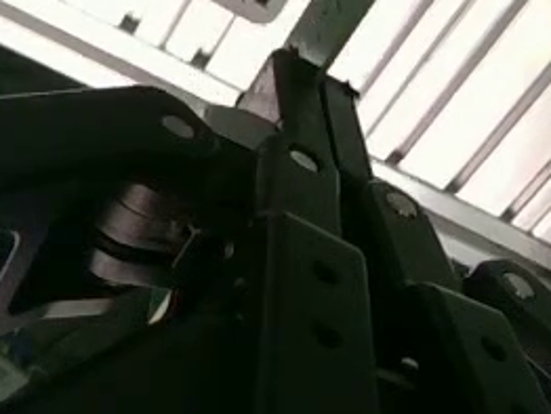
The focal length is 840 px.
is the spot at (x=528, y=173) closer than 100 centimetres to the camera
Yes
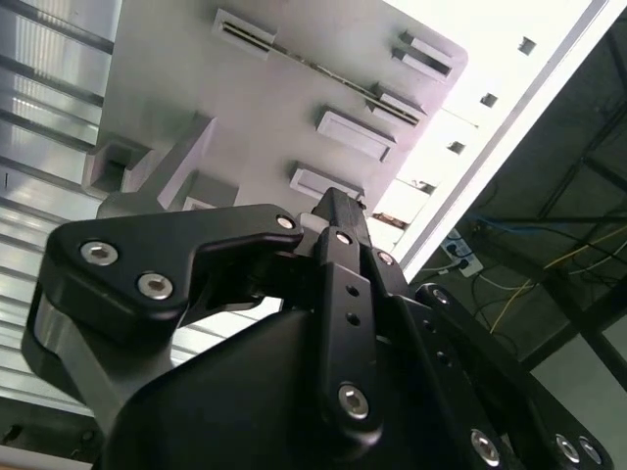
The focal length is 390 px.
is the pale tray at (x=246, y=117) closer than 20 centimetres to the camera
No
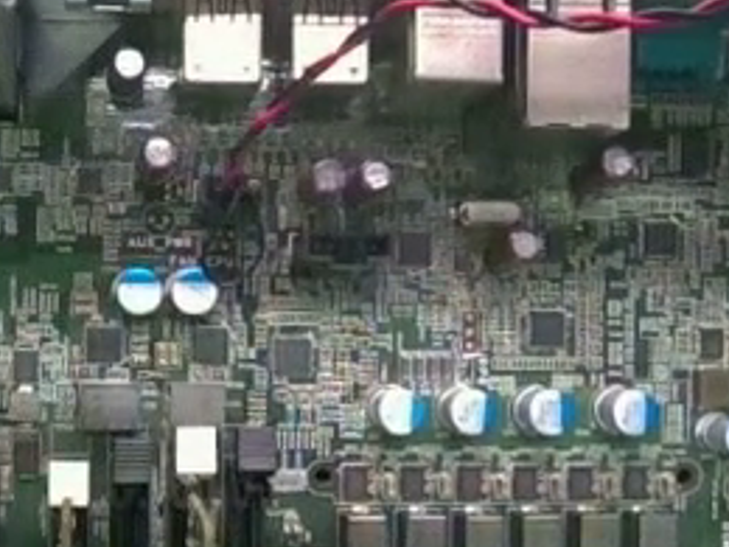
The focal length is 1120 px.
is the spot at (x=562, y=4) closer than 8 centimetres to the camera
No
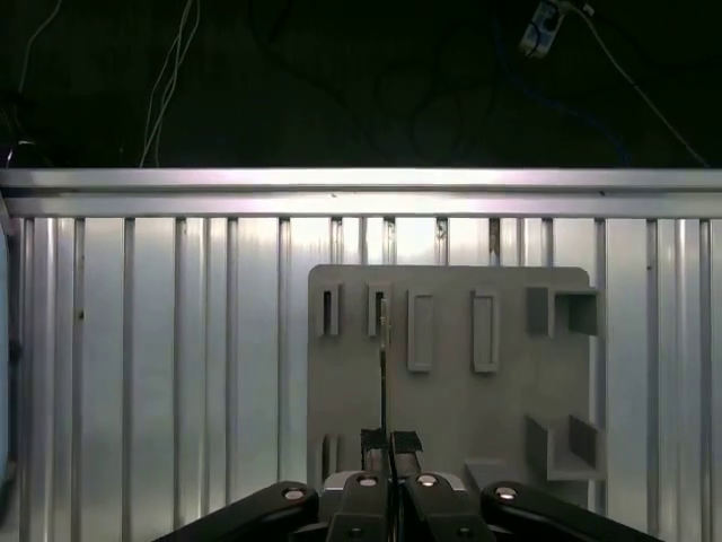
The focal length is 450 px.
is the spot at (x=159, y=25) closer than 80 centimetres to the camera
No
